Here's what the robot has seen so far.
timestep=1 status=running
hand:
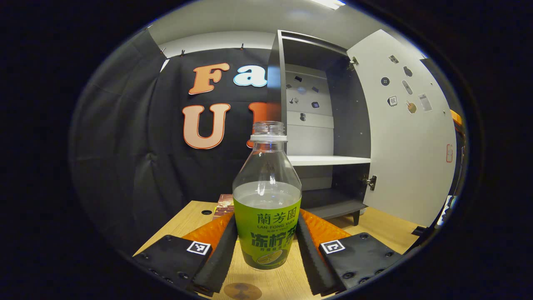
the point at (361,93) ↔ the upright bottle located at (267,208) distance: 61.9 cm
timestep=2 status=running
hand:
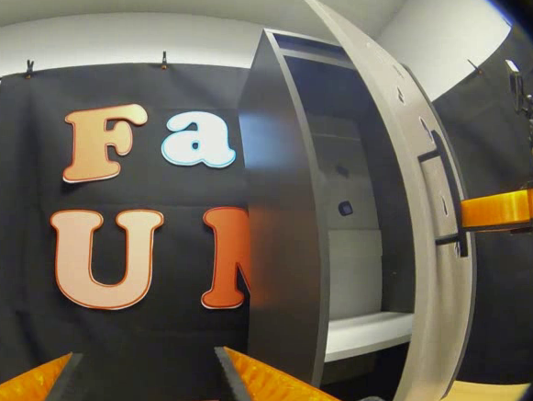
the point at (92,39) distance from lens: 148.5 cm
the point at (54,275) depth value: 60.8 cm
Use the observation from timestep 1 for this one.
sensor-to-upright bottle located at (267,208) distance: 9.2 cm
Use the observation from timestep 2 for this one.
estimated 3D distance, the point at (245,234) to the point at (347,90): 50.6 cm
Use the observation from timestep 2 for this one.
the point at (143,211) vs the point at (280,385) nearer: The point at (280,385)
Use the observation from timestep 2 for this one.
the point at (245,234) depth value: 78.2 cm
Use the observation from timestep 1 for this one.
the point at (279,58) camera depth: 33.3 cm
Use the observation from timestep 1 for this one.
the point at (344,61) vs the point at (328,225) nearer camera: The point at (328,225)
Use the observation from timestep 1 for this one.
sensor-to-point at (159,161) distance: 65.3 cm
